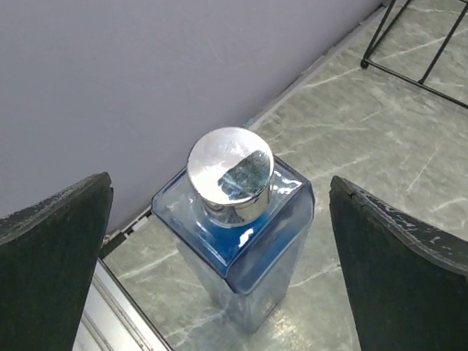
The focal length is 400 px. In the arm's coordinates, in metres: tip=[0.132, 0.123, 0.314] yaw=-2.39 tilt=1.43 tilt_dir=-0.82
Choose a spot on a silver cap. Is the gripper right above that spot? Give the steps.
Silver cap: at (230, 166)
Spot straight below the gripper: (220, 185)
Gap right in the picture: about 0.003 m
Gap up in the picture: about 0.008 m
Picture right, in the arm's axes = (cos(yaw), sin(yaw)) = (cos(-2.39), sin(-2.39)) = (-0.731, -0.683)
Picture up, in the arm's axes = (-sin(yaw), cos(yaw)) = (0.683, -0.731)
Move = gap right * picture right + gap up * picture up = 0.003 * (-0.731, -0.683) + 0.008 * (0.683, -0.731) = (0.003, -0.008) m
Target = tip + move = (0.132, 0.123) + (0.003, -0.008) = (0.135, 0.115) m
Distance to move = sqrt(0.003^2 + (-0.008)^2) = 0.009 m
Lined up (within 0.02 m)? 0.009 < 0.02, so yes
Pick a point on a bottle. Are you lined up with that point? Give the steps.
Bottle: at (233, 206)
Spot straight below the gripper: (220, 185)
Gap right in the picture: about 0.004 m
Gap up in the picture: about -0.007 m
Picture right, in the arm's axes = (cos(yaw), sin(yaw)) = (cos(-2.39), sin(-2.39)) = (-0.731, -0.683)
Picture up, in the arm's axes = (-sin(yaw), cos(yaw)) = (0.683, -0.731)
Move = gap right * picture right + gap up * picture up = 0.004 * (-0.731, -0.683) + (-0.007) * (0.683, -0.731) = (-0.008, 0.002) m
Target = tip + move = (0.132, 0.123) + (-0.008, 0.002) = (0.124, 0.125) m
Distance to move = sqrt((-0.008)^2 + 0.002^2) = 0.008 m
Lined up (within 0.02 m)? 0.008 < 0.02, so yes
